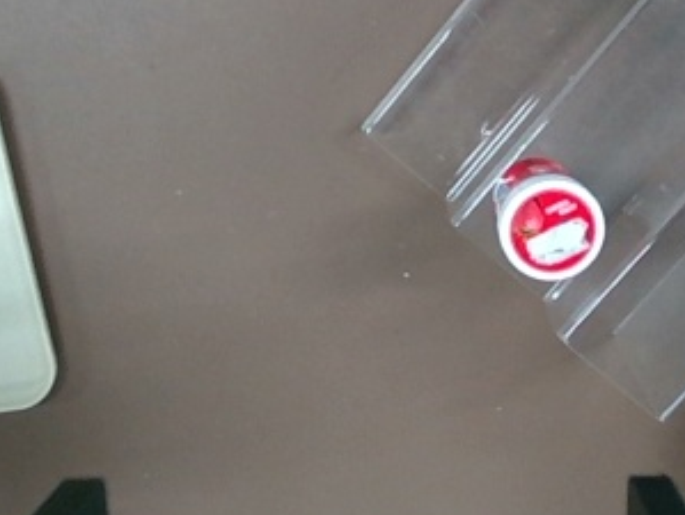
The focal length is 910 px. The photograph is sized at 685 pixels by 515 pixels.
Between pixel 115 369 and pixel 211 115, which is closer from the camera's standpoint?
pixel 211 115

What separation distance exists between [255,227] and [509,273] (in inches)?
6.89

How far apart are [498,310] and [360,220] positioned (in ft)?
0.369

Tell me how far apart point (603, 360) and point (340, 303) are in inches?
7.28

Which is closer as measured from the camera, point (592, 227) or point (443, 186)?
point (592, 227)

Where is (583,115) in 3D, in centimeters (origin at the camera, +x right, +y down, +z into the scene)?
(15.8, -9.3, 58.0)

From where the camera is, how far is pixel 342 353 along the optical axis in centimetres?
64.2

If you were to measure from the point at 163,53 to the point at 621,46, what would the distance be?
0.299 m

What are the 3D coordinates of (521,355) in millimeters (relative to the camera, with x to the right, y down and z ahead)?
(124, 68, 631)

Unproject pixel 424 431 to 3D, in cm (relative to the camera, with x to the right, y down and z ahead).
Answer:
(5.9, 12.2, 65.1)

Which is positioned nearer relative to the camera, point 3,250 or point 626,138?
point 626,138

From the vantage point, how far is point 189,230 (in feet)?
2.071

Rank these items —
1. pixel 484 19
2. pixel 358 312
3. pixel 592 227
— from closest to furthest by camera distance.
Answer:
pixel 592 227
pixel 484 19
pixel 358 312

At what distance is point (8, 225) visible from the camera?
64.3 cm

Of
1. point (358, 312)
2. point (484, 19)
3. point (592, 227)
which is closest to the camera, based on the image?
point (592, 227)

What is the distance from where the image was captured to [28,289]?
2.144 ft

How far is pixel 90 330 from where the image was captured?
660mm

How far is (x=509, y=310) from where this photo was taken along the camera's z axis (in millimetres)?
623

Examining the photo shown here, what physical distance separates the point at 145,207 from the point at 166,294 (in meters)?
0.062

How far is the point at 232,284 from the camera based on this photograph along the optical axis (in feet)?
2.096

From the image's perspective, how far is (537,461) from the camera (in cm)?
65.0

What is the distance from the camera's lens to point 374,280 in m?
0.625

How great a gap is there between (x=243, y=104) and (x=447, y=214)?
154 mm
